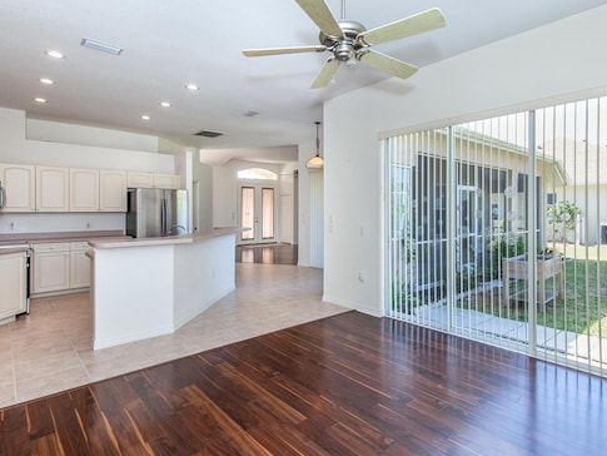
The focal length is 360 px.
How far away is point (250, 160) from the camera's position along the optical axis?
502 inches

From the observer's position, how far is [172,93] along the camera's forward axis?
479 centimetres

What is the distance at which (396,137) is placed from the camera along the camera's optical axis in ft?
13.9

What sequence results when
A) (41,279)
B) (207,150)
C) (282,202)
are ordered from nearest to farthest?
(41,279) → (207,150) → (282,202)

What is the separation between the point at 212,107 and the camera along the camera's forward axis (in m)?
5.40

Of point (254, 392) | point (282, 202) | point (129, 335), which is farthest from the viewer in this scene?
point (282, 202)

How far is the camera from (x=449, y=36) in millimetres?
3146

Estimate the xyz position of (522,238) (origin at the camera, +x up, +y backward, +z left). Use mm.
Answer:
(-96, -3184, -2009)

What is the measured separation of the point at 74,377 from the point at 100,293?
819 millimetres

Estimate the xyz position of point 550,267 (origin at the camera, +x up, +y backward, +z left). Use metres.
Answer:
(-0.34, -3.03, -2.16)

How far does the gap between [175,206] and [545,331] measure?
6.12m

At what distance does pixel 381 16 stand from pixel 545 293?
8.97 feet

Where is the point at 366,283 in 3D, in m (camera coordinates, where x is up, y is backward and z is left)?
(-0.73, -4.66, -0.83)

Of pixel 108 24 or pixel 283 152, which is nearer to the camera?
pixel 108 24

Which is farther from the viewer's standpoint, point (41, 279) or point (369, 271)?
point (41, 279)

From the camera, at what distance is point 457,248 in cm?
368

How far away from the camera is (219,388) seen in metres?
2.72

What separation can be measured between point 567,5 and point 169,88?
419cm

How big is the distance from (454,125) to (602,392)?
8.48 feet

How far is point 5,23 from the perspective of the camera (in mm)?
3067

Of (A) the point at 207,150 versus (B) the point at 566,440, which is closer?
(B) the point at 566,440

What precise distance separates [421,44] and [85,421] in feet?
12.9

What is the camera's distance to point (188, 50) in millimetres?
3527
